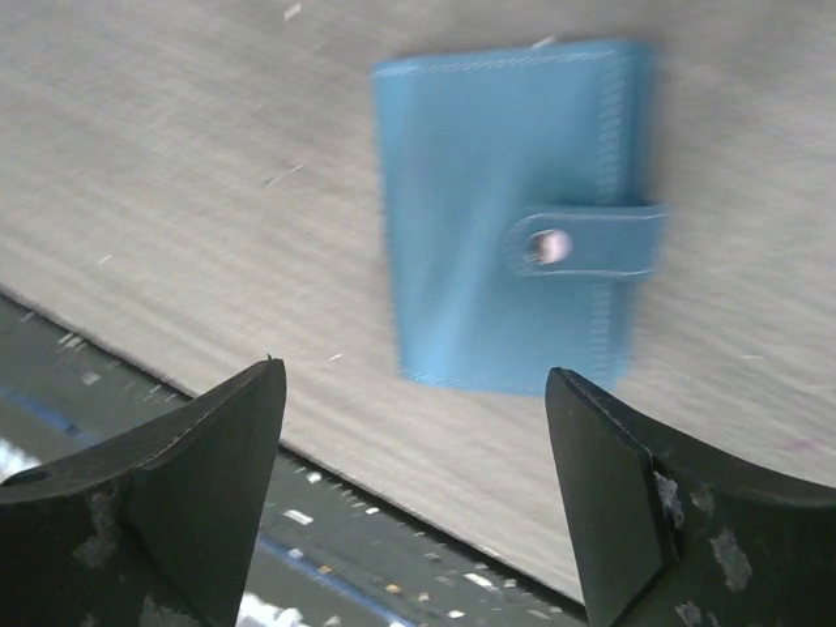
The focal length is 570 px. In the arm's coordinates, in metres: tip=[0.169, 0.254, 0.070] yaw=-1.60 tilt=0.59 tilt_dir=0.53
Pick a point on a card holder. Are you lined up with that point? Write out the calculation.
Card holder: pixel (504, 209)
Spot straight below the gripper: (456, 317)
Error right in the picture ≈ 0.015 m
Error up in the picture ≈ 0.038 m
Picture right, in the arm's axes = (cos(yaw), sin(yaw)) = (cos(-1.60), sin(-1.60)) = (-0.029, -1.000)
Picture up, in the arm's axes = (-sin(yaw), cos(yaw)) = (1.000, -0.029)
Move = error right * picture right + error up * picture up = 0.015 * (-0.029, -1.000) + 0.038 * (1.000, -0.029) = (0.038, -0.016) m
Target = tip + move = (0.169, 0.254) + (0.038, -0.016) = (0.207, 0.238) m
Distance to move = sqrt(0.038^2 + (-0.016)^2) = 0.041 m
Lined up (within 0.02 m)? 0.041 >= 0.02, so no
